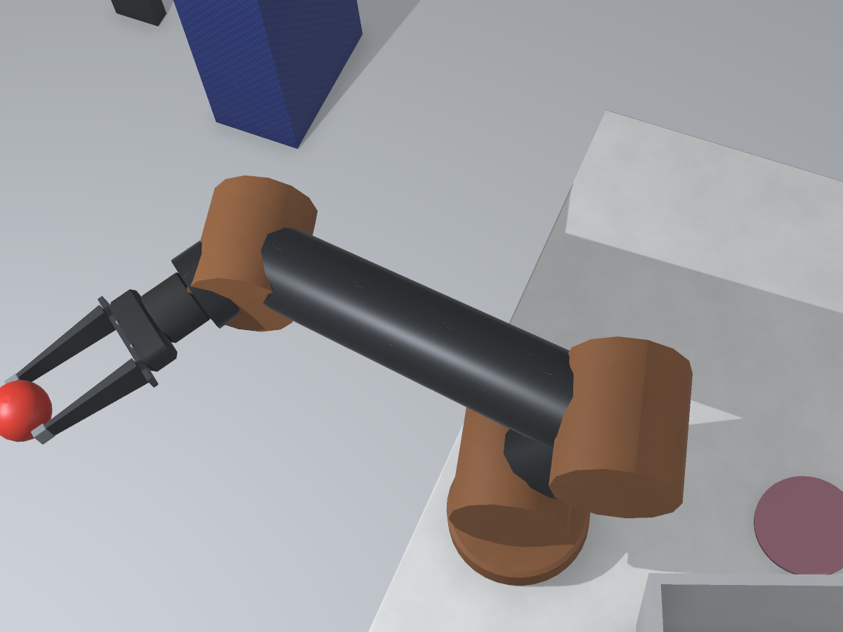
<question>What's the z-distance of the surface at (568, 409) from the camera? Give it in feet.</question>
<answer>3.7</answer>
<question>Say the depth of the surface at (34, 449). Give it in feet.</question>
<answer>7.3</answer>
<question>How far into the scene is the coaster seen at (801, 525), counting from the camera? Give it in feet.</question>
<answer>4.4</answer>
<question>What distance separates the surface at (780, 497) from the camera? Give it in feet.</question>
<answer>4.5</answer>
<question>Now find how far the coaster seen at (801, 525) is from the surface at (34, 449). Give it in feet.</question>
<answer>4.4</answer>
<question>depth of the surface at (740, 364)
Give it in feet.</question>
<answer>4.7</answer>
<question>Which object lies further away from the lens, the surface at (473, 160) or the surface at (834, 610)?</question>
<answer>surface at (473, 160)</answer>
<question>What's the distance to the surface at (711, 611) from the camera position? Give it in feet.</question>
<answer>4.0</answer>
